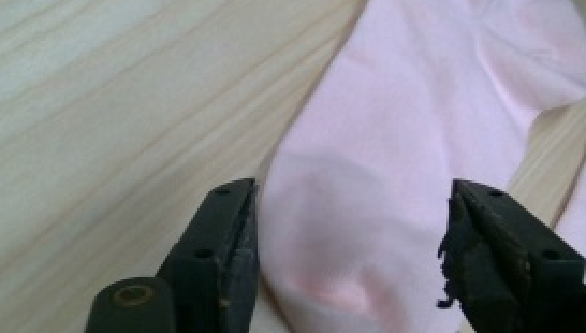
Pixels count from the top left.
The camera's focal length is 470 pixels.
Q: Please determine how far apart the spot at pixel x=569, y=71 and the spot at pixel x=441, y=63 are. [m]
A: approx. 0.069 m
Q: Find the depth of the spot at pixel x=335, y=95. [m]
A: approx. 0.150 m
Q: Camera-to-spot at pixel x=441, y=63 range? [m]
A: approx. 0.169 m
